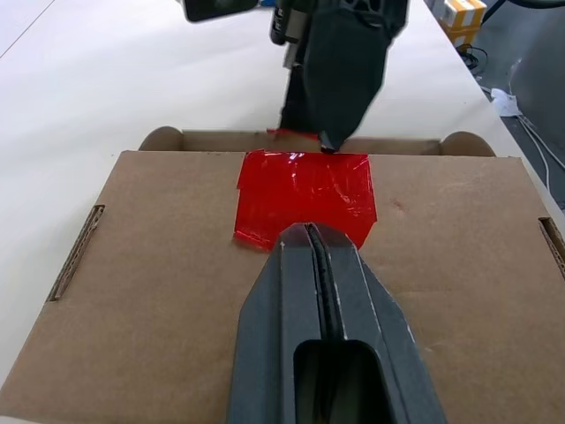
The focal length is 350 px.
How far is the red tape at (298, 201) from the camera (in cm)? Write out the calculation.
True size ≈ 4.5 cm
Endpoints: (238, 200), (374, 204)
Size in the image = √((374 − 238)² + (204 − 200)²) = 136 px
Depth = focal length × true size ÷ size in the image = 350 × 4.5 ÷ 136 = 11.6 cm
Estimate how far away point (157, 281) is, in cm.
10.1
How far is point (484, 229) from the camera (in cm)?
10.7
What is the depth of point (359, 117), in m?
0.109
